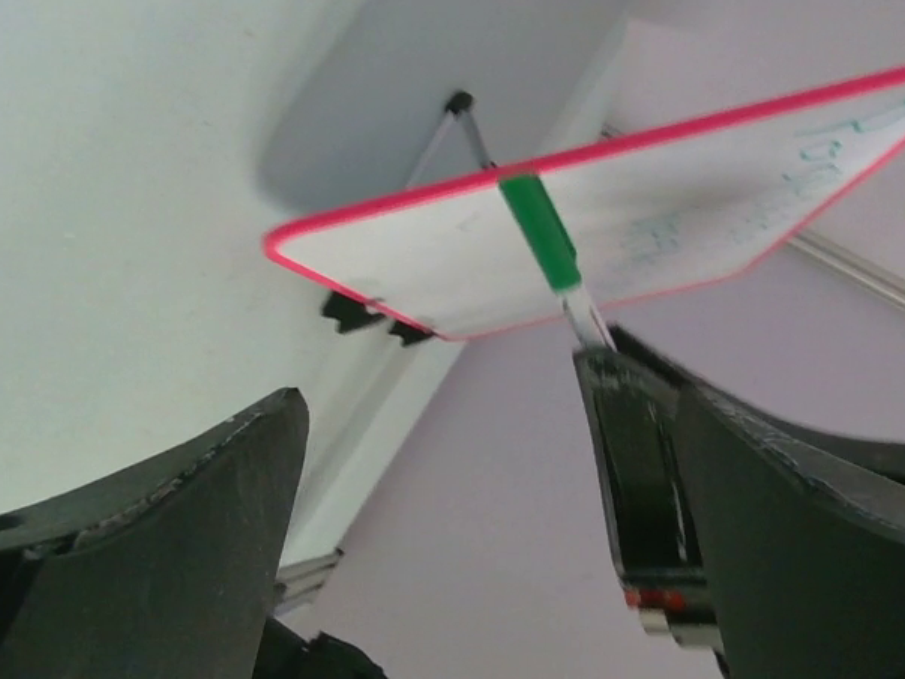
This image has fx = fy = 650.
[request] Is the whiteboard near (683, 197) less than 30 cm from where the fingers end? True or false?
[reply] true
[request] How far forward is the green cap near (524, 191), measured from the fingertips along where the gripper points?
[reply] 8.1 cm
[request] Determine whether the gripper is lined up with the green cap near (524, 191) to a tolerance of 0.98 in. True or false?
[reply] true
